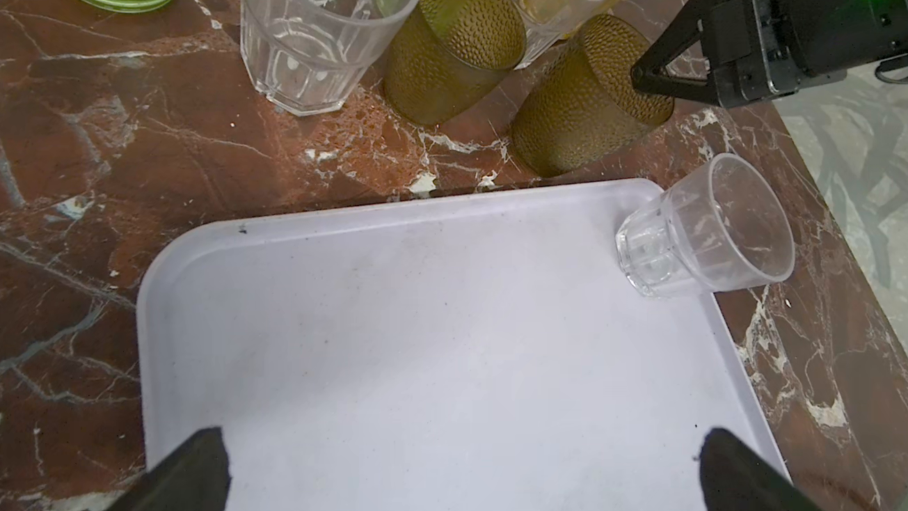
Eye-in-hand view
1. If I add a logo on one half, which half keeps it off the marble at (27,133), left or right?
right
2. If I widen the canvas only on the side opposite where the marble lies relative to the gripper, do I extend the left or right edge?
right
